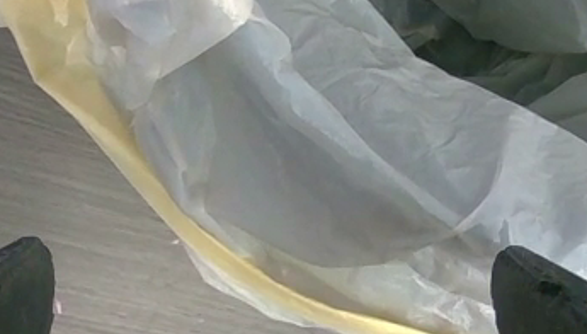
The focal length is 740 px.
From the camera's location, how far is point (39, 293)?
0.139 m

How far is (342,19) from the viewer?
19.1 centimetres

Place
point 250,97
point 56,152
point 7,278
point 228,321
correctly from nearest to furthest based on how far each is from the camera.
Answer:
1. point 7,278
2. point 250,97
3. point 56,152
4. point 228,321

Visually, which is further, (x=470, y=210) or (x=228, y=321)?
(x=228, y=321)

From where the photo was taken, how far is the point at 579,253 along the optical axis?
0.158m

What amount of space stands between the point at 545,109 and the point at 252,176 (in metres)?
0.155

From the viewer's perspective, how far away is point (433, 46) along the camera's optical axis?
0.394 meters

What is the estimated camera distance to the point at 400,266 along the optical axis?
0.547 feet

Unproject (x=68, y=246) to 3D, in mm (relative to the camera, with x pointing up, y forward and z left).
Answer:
(-42, 386, 119)

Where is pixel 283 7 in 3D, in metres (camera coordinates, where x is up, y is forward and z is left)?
(0.038, 0.177, 0.003)

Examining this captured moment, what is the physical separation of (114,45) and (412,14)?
263 mm

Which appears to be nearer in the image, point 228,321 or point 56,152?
point 56,152

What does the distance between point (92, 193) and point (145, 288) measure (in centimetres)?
5.9

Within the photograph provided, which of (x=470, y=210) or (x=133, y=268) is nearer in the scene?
(x=470, y=210)

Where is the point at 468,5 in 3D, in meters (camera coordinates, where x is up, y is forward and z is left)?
(0.081, 0.373, -0.089)

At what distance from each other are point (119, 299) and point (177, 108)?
25.3cm

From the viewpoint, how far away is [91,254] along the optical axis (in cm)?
38.8

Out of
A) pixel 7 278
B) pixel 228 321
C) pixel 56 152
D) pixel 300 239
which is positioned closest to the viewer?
pixel 7 278

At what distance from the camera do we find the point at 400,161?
153mm

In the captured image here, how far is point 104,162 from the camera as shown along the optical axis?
38.9 centimetres

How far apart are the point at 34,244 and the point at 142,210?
25.8cm

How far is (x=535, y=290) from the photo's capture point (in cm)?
12.2
